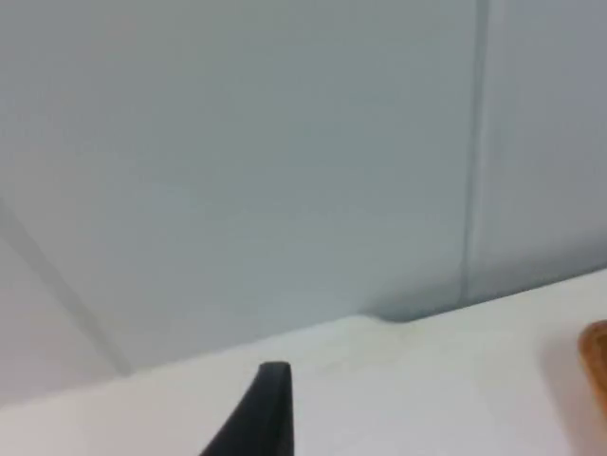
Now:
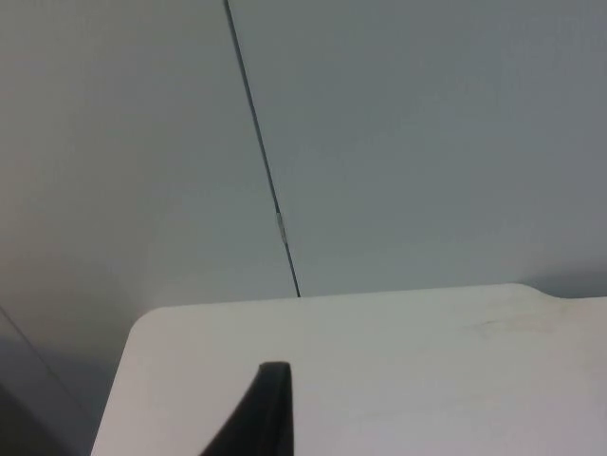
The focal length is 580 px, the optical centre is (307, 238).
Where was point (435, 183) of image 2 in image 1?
[236, 237]
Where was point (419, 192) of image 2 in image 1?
[222, 249]
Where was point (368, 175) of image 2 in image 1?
[156, 243]
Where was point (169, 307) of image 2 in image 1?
out of view
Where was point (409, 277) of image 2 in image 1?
[239, 329]
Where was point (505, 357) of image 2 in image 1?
[347, 400]
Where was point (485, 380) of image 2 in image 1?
[329, 433]
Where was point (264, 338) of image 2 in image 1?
[83, 436]
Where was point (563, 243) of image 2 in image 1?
[386, 266]
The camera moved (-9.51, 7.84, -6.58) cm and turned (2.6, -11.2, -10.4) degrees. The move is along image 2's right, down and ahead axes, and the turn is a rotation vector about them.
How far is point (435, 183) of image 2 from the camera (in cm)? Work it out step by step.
In image 1: (236, 237)
Lens distortion: small
With the camera's turn undone = (236, 237) rotated by (-2.6, 11.2, 10.4) degrees = (348, 261)
Parallax in x = 348 - 435 = -87 px
Pixels from centre = 348 - 307 = 41 px
Depth = (focal length * move right - pixels from centre * move ahead) / parallax = (580 * (-9.51) - 41 * (-6.58)) / (-87) = (-5515.8 - (-269.78)) / (-87) = -5246.02 / (-87) = 60.3 cm
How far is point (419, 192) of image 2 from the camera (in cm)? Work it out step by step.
In image 1: (222, 249)
Lens distortion: small
With the camera's turn undone = (222, 249) rotated by (-2.6, 11.2, 10.4) degrees = (332, 270)
Parallax in x = 332 - 419 = -87 px
Pixels from centre = 332 - 307 = 25 px
Depth = (focal length * move right - pixels from centre * move ahead) / parallax = (580 * (-9.51) - 25 * (-6.58)) / (-87) = (-5515.8 - (-164.5)) / (-87) = -5351.3 / (-87) = 61.5 cm
